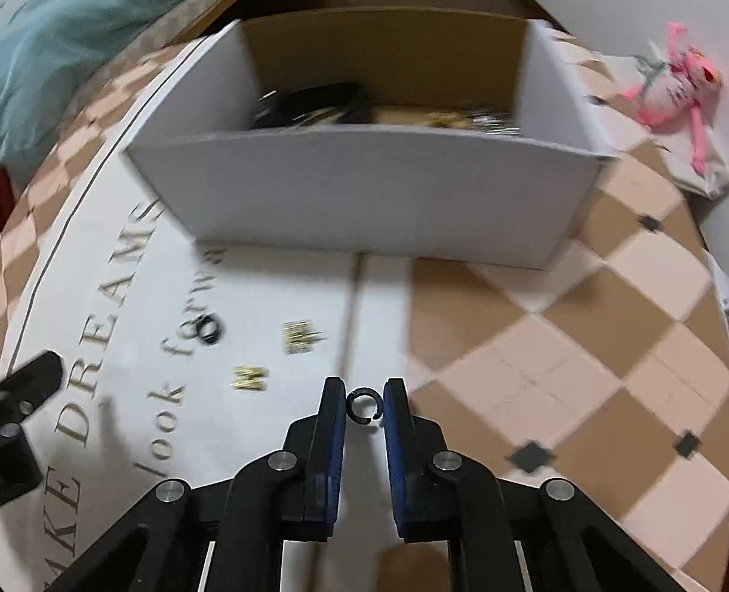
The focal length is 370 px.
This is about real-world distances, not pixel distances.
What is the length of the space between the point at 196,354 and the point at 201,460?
47mm

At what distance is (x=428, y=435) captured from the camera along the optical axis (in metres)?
0.08

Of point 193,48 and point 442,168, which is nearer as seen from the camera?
point 442,168

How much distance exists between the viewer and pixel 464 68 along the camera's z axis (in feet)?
0.59

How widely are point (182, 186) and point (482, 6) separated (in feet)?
6.09

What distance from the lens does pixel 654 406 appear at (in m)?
0.12

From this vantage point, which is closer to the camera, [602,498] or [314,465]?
[314,465]

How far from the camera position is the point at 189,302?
16.3 centimetres

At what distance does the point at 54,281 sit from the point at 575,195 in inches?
11.42

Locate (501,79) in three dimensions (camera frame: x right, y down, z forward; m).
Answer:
(0.082, -0.129, 0.180)

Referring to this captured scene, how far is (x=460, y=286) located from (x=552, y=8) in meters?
1.69

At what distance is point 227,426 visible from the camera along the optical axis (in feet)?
0.44

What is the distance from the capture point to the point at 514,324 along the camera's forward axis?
143mm

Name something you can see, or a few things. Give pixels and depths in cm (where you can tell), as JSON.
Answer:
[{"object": "white cardboard box", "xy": [366, 194], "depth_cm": 12.9}, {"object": "checkered cloth", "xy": [574, 342], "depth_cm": 13.6}, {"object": "black ring", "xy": [209, 330]}, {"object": "black band", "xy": [319, 102]}, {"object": "pink plush toy", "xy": [671, 80]}]

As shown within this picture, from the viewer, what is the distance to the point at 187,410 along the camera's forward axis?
0.14 meters

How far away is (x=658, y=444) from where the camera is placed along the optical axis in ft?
0.36

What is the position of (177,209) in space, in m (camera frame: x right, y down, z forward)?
(-0.087, -0.040, 0.152)
